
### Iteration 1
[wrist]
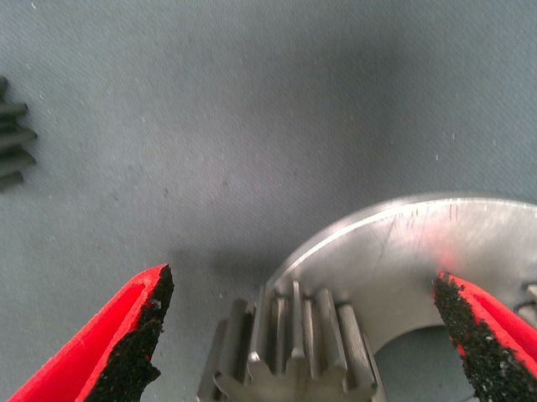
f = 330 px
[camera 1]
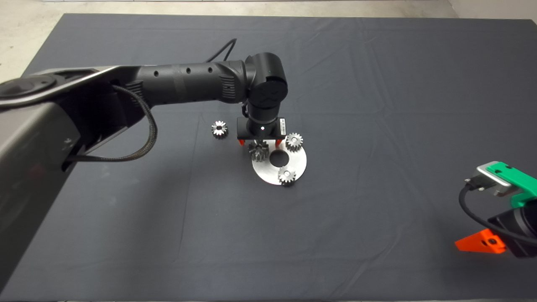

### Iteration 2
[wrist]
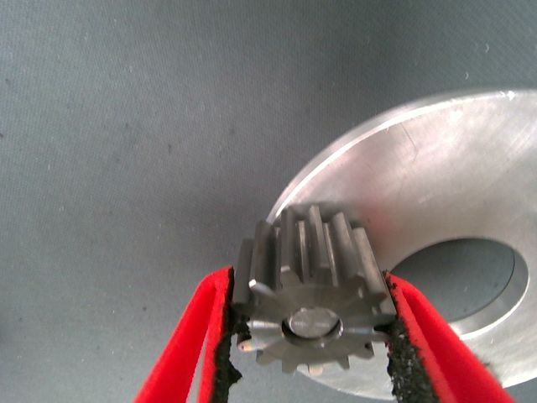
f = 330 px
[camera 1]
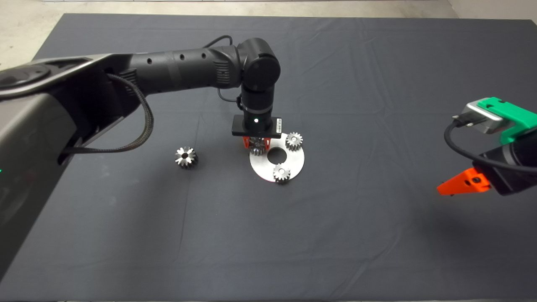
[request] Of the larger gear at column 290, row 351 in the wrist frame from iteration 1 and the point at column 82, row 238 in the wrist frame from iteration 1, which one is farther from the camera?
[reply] The point at column 82, row 238 in the wrist frame from iteration 1.
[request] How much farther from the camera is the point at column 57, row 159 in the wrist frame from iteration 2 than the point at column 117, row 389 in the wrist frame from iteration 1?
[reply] 34 millimeters.
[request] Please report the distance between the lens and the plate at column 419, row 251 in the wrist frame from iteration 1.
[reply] 99 millimeters.
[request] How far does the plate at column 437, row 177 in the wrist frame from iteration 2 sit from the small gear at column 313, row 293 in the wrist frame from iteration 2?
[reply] 49 millimeters.
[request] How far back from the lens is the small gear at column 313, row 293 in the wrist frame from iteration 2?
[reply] 77 millimeters.
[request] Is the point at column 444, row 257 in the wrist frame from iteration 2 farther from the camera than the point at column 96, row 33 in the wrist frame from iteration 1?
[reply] Yes.
